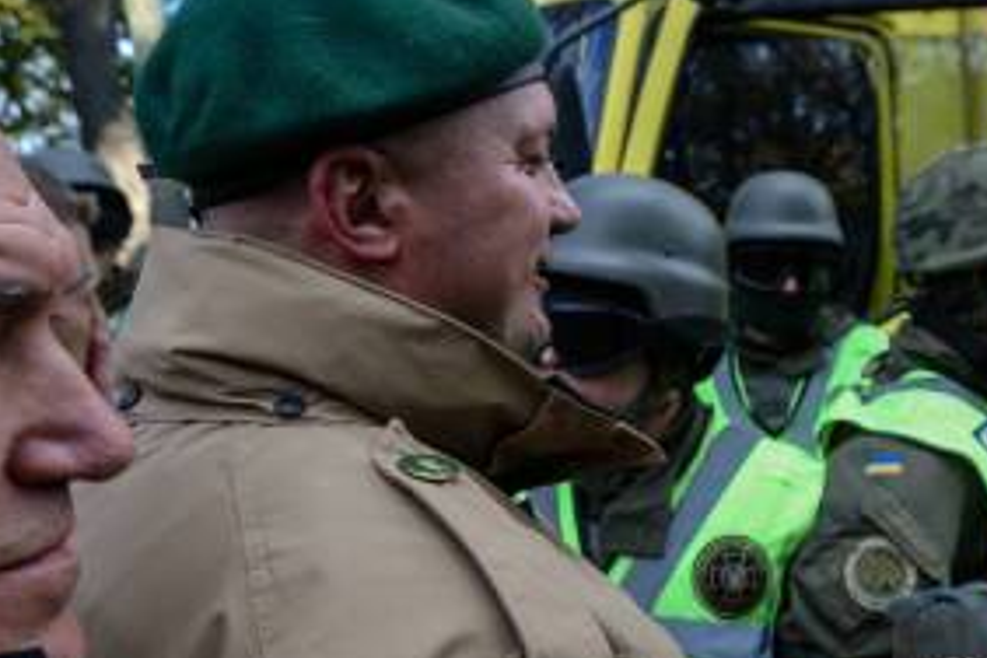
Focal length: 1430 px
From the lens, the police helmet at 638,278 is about five feet away.
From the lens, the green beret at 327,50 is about three feet away.
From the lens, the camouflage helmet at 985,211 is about seven feet away.
